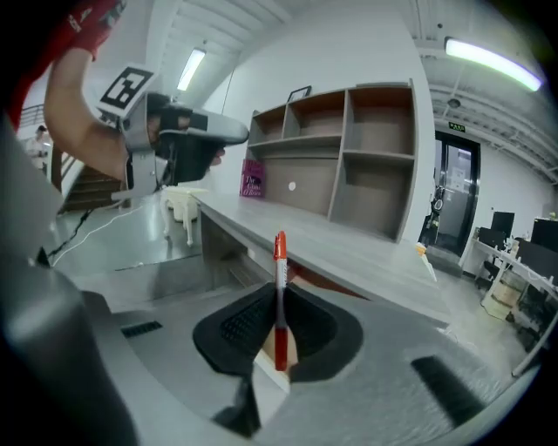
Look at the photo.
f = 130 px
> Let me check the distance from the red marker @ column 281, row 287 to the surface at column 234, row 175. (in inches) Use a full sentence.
The distance from the red marker @ column 281, row 287 to the surface at column 234, row 175 is 51.4 inches.
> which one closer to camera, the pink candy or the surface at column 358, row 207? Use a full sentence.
I can't answer that: there isn't a pink candy in the photo.
